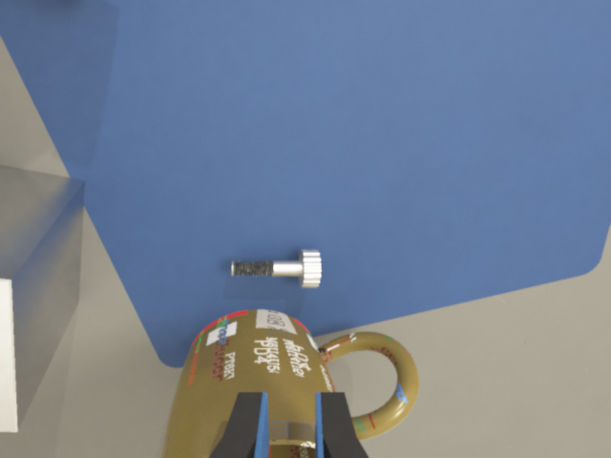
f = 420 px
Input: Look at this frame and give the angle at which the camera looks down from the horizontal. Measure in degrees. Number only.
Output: 59
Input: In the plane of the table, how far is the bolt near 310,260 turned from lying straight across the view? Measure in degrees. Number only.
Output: 6
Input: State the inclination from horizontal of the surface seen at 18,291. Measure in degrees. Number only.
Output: 90
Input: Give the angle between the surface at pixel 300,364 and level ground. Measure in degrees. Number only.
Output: 85
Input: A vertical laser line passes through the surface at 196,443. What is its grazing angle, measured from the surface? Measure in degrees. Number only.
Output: 0
